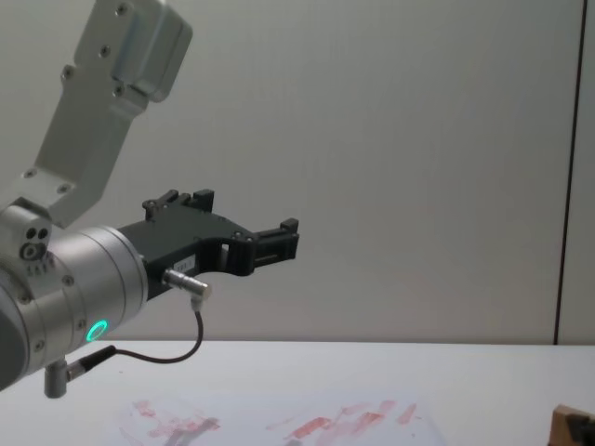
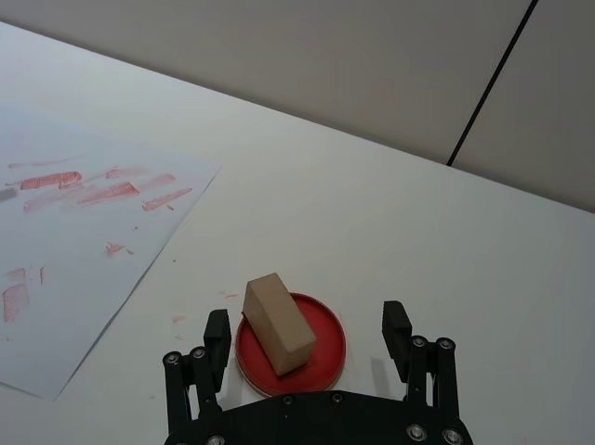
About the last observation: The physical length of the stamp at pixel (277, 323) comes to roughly 5.5 centimetres.
